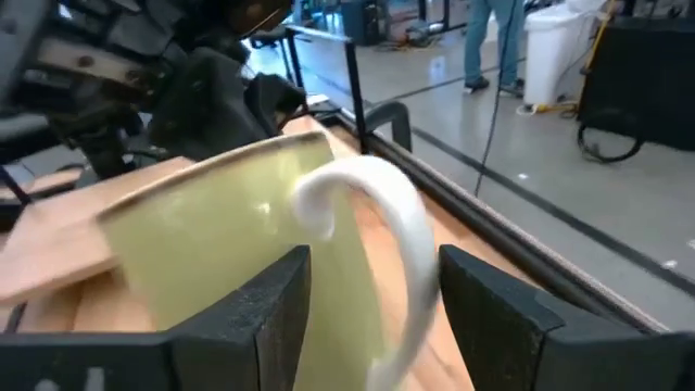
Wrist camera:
Q: Relative to the gripper, how far over to the left or right is the mug near x=201, y=228? Use meters.
A: Something like 0.055m left.
Q: how far to the white handle near x=367, y=173 from gripper tips in each direction
Use meters.
A: 0.004m left, 0.025m up and 0.005m forward in the hand's frame.
Q: In this picture, how far from the camera is the mug near x=201, y=228? Use meters.
A: 0.110m or so.
